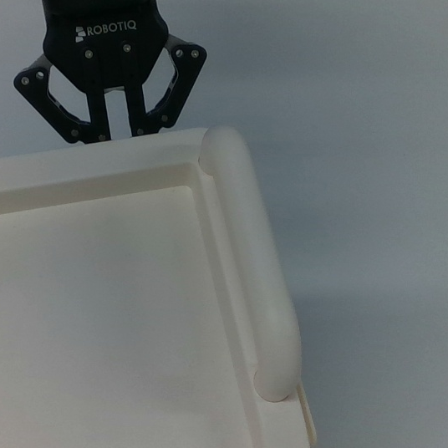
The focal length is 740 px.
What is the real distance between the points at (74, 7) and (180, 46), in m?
0.080
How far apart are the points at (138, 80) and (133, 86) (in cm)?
0.5
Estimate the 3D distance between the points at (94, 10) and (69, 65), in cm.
4.6
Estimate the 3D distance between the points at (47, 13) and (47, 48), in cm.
2.2
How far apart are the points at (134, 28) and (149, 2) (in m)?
0.019
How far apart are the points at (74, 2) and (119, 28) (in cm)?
4.0
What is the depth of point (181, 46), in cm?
50.0
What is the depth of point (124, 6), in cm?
46.4
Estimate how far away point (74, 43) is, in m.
0.488
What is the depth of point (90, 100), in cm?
49.3
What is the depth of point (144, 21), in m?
0.487
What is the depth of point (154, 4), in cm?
48.6
